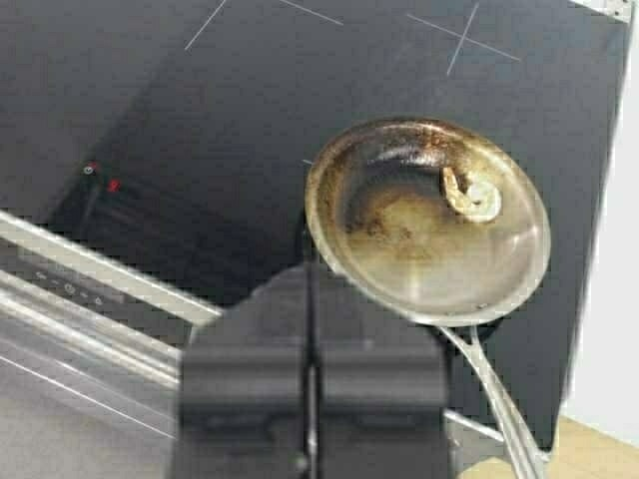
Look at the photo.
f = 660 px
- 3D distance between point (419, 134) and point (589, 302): 207 millimeters
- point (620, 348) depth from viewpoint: 546 millimeters
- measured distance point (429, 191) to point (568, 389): 205 millimeters
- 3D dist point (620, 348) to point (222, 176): 364 millimeters
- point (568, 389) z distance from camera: 521 millimeters
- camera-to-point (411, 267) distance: 545 millimeters
